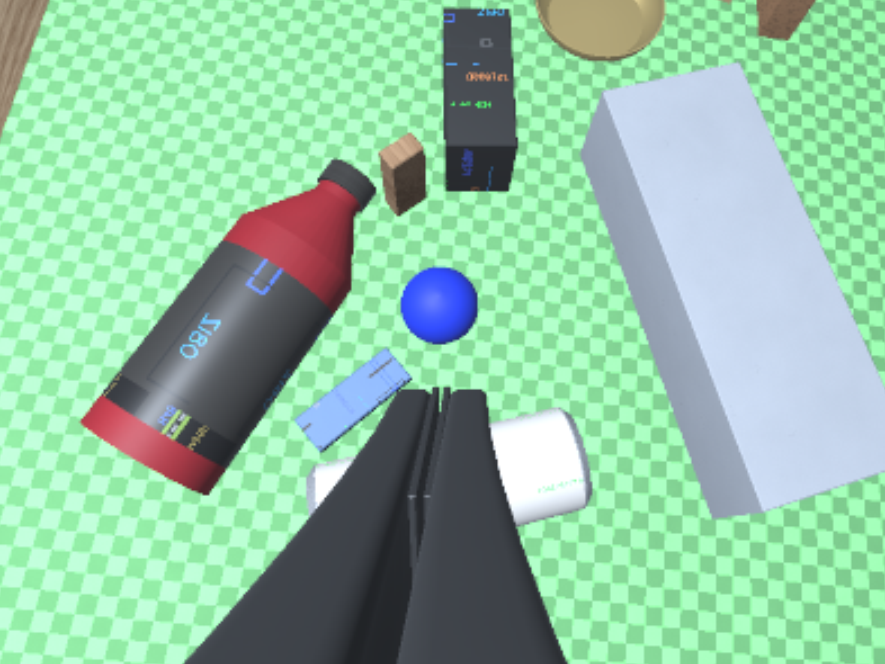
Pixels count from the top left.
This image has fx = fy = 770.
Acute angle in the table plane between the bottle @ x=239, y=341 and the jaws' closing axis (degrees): 60 degrees
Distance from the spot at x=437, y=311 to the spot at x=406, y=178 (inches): 3.1 in
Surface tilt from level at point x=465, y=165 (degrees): 90 degrees
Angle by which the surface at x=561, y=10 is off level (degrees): 1 degree
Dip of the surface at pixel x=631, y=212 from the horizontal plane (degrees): 90 degrees
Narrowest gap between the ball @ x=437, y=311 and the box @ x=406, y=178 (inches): 1.8 in
